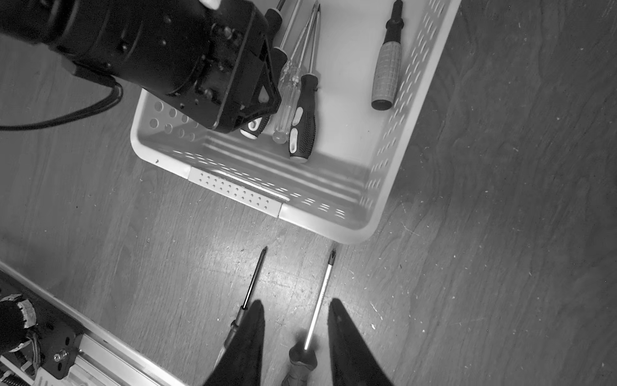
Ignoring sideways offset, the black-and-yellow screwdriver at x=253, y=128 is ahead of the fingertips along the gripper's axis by 166 mm.
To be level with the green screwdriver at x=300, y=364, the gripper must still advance 58 mm.
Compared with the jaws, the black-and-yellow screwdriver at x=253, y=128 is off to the left.
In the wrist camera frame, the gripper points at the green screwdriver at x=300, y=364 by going down.
